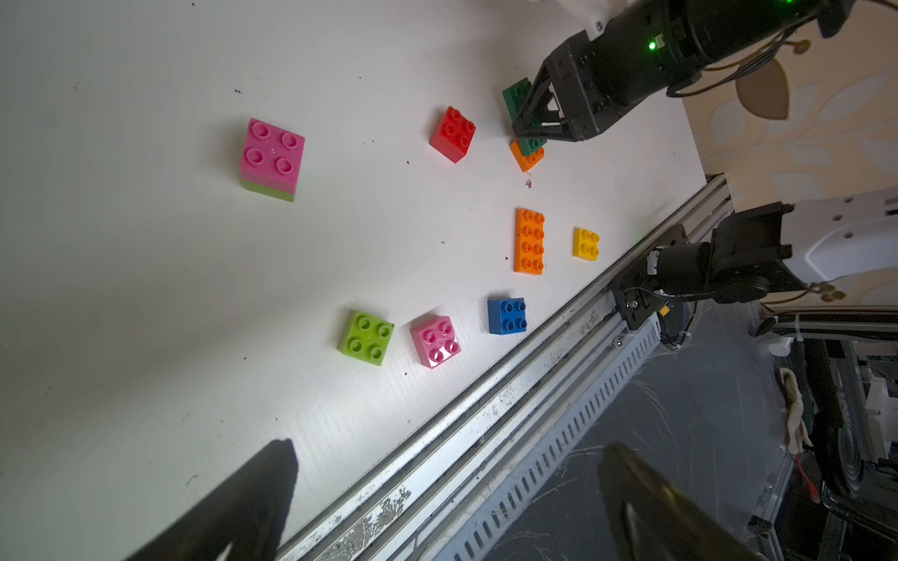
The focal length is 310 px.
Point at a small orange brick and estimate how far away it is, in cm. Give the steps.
Location: (528, 220)
Opposite edges: (528, 273), (531, 210)
Size in the image = sqrt((531 - 528)^2 + (273 - 210)^2) = 63 px
True size ≈ 6.3 cm
Distance = focal length * true size / size in the image = 310 * 6.3 / 63 = 31.0 cm
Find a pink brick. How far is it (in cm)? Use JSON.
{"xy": [272, 147], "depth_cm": 19.5}
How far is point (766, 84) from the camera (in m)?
0.50
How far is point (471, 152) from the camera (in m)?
0.31
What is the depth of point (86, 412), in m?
0.17
